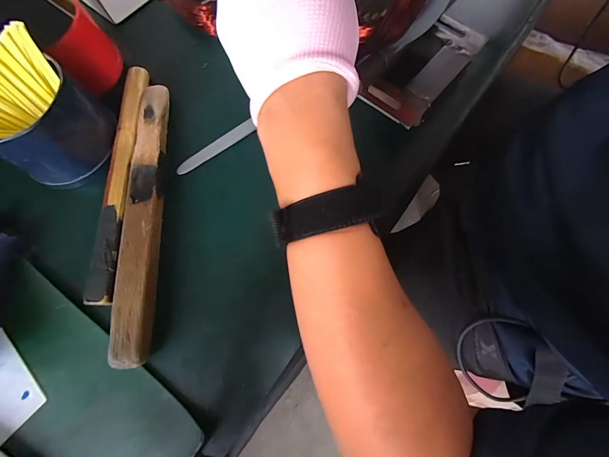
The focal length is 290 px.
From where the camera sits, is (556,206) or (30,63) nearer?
(556,206)

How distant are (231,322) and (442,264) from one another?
280mm

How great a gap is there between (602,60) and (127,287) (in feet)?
3.27

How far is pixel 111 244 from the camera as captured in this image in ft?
0.87

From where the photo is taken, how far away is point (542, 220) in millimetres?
242

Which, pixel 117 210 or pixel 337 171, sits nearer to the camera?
pixel 337 171

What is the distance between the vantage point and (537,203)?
250 mm

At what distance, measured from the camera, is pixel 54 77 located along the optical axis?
269mm

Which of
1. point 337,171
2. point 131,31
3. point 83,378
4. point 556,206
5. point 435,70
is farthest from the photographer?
point 131,31

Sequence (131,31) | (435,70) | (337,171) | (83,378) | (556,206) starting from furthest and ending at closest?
(131,31), (435,70), (83,378), (556,206), (337,171)

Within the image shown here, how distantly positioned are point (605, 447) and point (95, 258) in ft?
1.12

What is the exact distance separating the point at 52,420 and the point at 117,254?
0.458 feet

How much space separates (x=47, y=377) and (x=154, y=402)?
99 millimetres

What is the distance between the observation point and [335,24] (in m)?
0.16

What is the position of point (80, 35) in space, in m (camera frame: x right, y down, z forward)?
(-0.227, -0.196, 0.299)

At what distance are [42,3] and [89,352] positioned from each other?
364 millimetres

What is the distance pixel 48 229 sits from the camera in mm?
290

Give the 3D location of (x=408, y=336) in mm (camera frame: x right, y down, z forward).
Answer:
(56, 58, 158)

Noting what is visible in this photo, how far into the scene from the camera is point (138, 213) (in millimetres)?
268

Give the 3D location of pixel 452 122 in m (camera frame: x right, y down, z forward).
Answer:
(0.156, -0.111, 0.311)

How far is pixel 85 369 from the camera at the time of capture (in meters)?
0.25

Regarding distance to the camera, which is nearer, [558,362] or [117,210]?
[117,210]

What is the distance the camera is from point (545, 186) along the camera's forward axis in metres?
0.24
